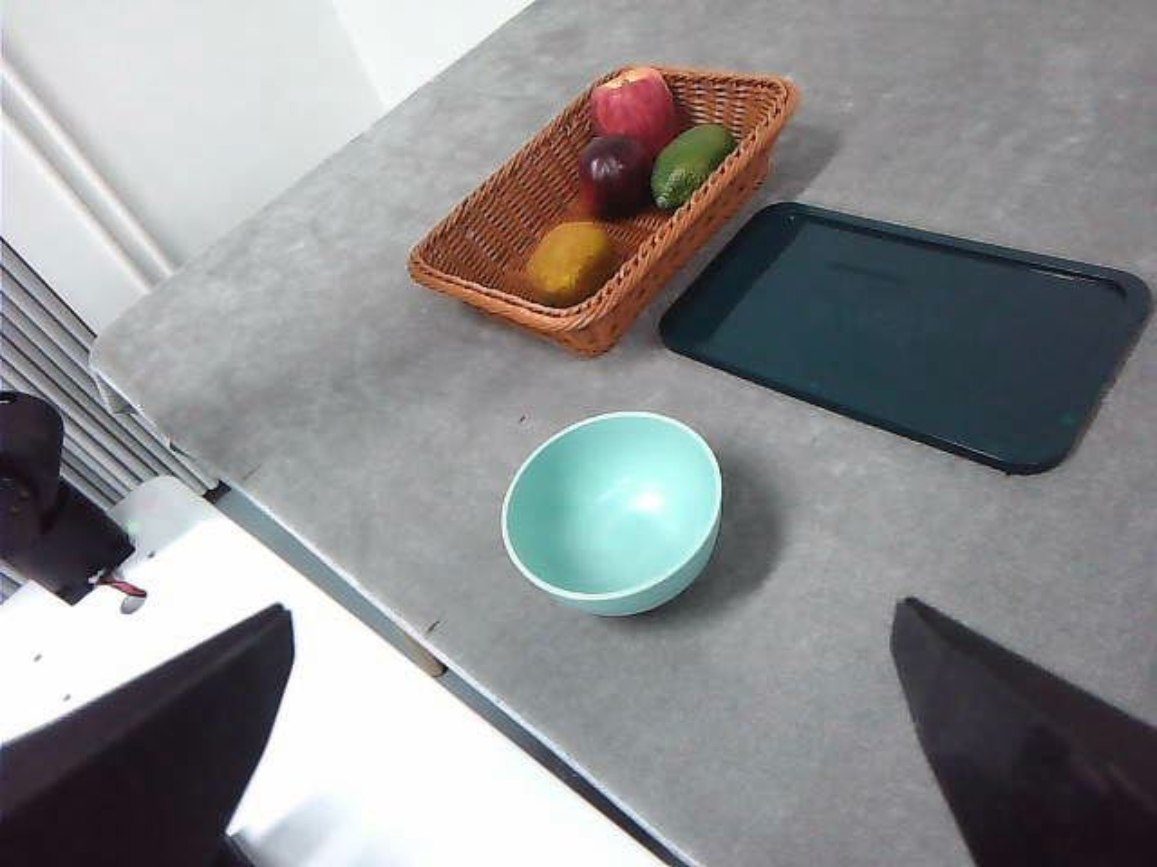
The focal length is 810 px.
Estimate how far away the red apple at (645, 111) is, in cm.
63.8
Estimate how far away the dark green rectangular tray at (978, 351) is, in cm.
53.2
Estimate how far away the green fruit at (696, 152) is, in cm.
60.3
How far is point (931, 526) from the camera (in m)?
0.428
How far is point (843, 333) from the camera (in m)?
0.526
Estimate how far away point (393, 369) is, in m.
0.638
